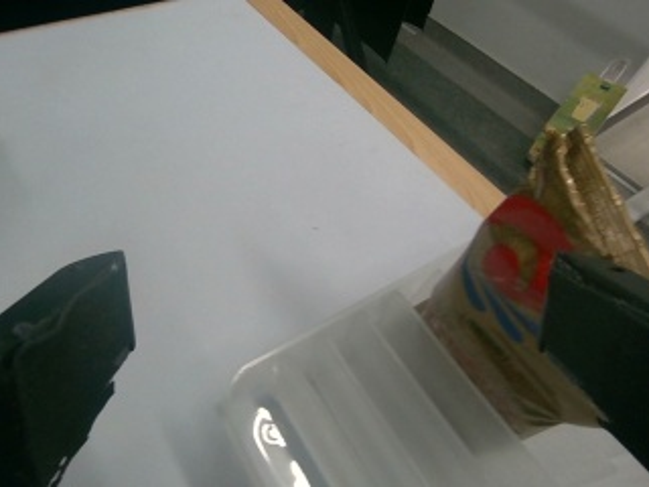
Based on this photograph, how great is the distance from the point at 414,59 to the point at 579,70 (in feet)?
1.79

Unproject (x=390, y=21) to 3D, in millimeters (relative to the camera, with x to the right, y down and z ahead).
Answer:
(207, -704, 1406)

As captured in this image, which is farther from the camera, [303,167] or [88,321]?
[303,167]

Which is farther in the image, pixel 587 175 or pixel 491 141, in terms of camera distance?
pixel 491 141

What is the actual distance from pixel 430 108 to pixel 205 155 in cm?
129.7

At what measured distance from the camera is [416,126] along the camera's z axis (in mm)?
468

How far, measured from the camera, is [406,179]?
15.40 inches

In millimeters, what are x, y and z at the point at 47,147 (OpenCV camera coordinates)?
(-228, -79, 347)

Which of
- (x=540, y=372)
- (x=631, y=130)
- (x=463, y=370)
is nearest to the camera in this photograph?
(x=540, y=372)

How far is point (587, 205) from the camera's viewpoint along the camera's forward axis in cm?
13.3

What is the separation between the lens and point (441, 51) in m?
1.73

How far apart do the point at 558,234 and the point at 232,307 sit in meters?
0.21

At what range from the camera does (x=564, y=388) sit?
166mm

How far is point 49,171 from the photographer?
0.33 meters

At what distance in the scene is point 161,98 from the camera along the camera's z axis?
1.317 feet

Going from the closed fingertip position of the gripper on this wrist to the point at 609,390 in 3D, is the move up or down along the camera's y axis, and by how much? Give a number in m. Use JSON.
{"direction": "down", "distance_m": 0.019}

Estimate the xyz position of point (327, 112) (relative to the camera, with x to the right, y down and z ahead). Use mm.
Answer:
(2, -127, 427)

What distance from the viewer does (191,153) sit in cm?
37.0

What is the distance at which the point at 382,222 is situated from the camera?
0.36 m

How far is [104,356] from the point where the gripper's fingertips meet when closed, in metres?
0.06

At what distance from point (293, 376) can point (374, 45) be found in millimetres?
1432

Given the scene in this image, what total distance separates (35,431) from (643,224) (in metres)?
1.62

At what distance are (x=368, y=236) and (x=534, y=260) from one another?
0.21m

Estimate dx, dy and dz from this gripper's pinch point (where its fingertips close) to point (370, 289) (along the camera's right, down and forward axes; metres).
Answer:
(0.031, 0.027, 0.209)

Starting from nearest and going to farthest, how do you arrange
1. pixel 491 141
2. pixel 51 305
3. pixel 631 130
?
1. pixel 51 305
2. pixel 491 141
3. pixel 631 130

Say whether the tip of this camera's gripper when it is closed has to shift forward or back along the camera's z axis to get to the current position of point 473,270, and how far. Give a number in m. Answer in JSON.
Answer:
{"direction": "forward", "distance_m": 0.061}
